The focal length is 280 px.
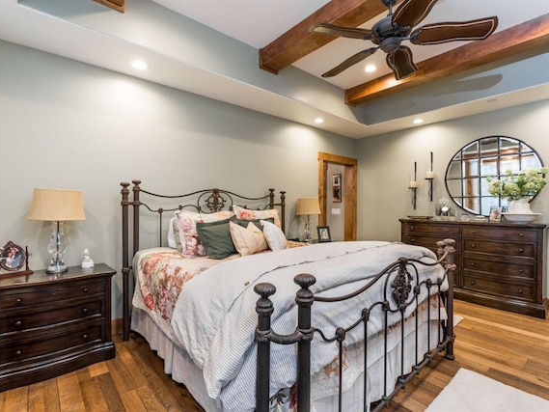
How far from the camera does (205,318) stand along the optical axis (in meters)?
1.49

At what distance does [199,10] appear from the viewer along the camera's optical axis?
261 centimetres

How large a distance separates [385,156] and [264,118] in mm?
2383

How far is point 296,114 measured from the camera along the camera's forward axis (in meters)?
4.08

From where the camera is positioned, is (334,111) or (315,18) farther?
(334,111)

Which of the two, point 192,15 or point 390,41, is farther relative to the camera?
point 192,15

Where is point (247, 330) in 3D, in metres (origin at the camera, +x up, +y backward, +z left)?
(-0.53, -1.20, 0.11)

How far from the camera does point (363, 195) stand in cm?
537

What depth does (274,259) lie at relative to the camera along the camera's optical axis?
1.82 m

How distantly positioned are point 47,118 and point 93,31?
884mm

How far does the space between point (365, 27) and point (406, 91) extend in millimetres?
1663

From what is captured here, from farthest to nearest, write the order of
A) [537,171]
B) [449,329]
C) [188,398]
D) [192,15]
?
[537,171] > [192,15] > [449,329] > [188,398]

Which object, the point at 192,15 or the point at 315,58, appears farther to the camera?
the point at 315,58

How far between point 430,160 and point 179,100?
3788 millimetres

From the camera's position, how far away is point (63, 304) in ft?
7.26

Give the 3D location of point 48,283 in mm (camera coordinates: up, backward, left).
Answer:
(-560, -2132, 1636)

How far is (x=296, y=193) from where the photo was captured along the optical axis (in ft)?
14.7

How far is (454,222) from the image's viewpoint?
371cm

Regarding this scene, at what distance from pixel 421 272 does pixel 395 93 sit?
311cm

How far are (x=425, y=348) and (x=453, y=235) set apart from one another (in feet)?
7.18

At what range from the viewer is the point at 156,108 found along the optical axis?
314 centimetres

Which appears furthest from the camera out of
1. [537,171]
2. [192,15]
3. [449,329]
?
[537,171]

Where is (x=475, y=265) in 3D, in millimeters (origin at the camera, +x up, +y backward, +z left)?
(-778, -3577, -2621)
